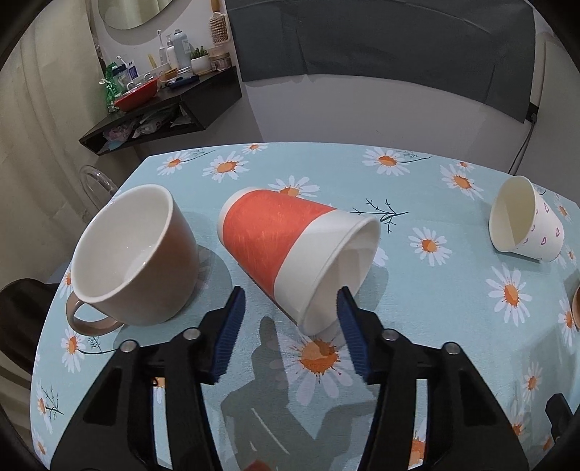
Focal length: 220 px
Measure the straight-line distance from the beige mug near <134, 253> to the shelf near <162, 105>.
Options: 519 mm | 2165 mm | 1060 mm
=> 519 mm
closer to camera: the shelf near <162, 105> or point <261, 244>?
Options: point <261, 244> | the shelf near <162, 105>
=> point <261, 244>
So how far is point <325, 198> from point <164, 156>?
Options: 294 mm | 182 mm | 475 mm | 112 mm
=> 294 mm
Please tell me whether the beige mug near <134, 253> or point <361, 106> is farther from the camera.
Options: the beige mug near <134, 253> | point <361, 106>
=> point <361, 106>
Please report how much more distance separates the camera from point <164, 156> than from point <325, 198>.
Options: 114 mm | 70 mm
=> 114 mm
